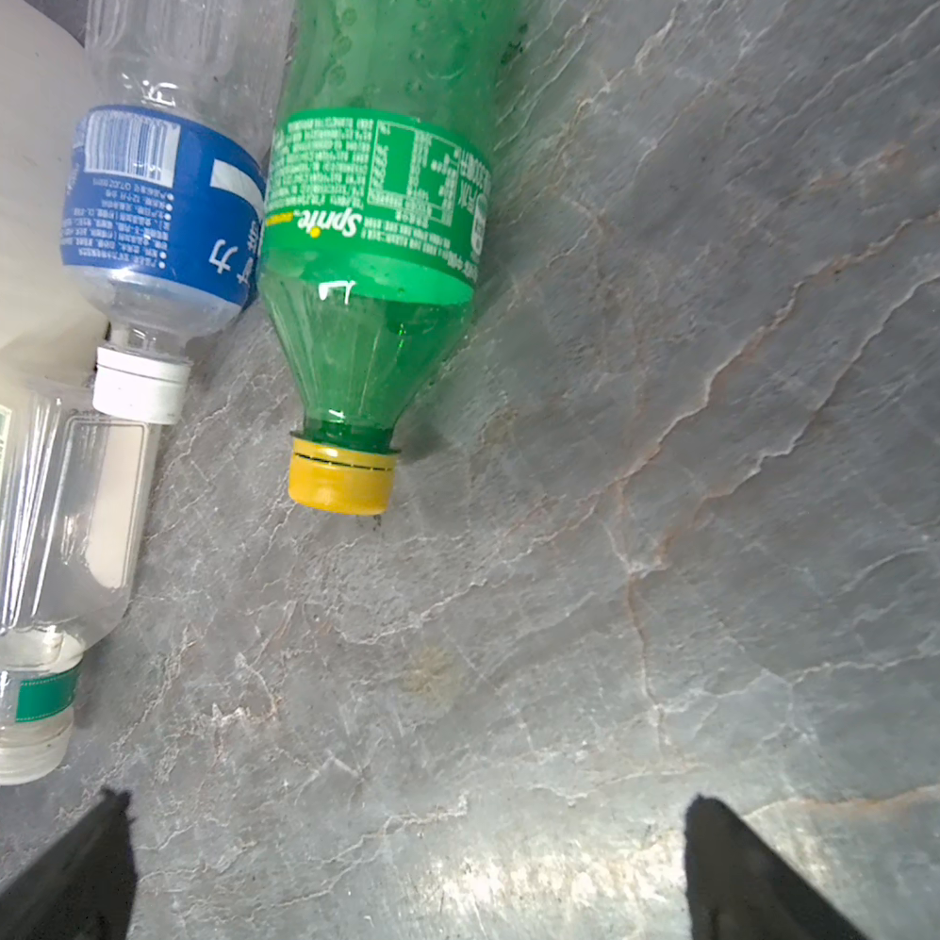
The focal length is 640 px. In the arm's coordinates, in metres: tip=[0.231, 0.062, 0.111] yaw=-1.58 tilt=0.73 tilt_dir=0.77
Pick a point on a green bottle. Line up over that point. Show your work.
Green bottle: at (374, 222)
Spot straight below the gripper: (588, 671)
Error right in the image ≈ -0.034 m
Error up in the image ≈ 0.109 m
Image right, in the arm's axes = (cos(yaw), sin(yaw)) = (cos(-1.58), sin(-1.58)) = (-0.009, -1.000)
Image up, in the arm's axes = (-sin(yaw), cos(yaw)) = (1.000, -0.009)
Move = error right × image right + error up × image up = -0.034 × (-0.009, -1.000) + 0.109 × (1.000, -0.009) = (0.109, 0.033) m
Goal = tip + move = (0.231, 0.062) + (0.109, 0.033) = (0.340, 0.095) m
Length of the move = √(0.109² + 0.033²) = 0.114 m
Already lined up (within 0.02 m)? 0.114 ≥ 0.02, so no
